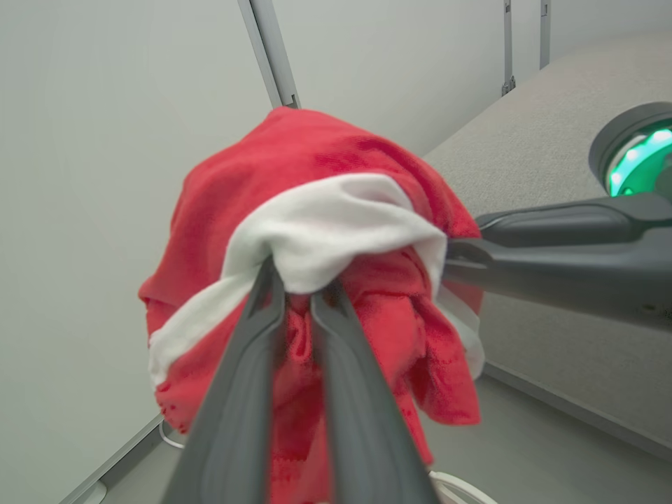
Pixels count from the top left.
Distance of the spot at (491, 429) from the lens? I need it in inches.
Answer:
22.8in
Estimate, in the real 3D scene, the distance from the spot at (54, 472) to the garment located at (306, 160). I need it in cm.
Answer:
78.3cm
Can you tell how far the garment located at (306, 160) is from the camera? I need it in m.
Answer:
0.103m
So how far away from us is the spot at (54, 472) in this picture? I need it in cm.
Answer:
55.2cm
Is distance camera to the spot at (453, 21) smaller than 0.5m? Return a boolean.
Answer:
false
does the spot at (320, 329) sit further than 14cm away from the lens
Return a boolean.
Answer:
false
